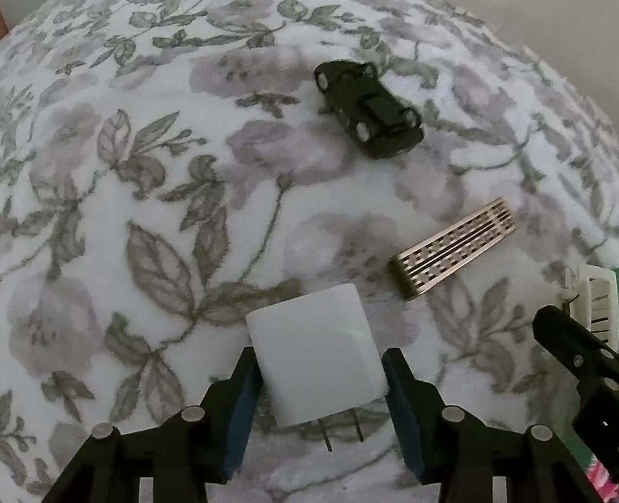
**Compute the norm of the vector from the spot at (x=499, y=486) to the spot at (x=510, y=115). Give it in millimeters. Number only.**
254

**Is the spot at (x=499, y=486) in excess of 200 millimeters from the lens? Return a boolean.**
false

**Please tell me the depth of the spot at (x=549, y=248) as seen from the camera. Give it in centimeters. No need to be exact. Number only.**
16

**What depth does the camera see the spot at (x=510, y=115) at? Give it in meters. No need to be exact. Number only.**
0.19

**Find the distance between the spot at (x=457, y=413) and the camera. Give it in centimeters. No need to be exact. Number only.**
7

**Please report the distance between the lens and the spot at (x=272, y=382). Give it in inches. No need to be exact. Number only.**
4

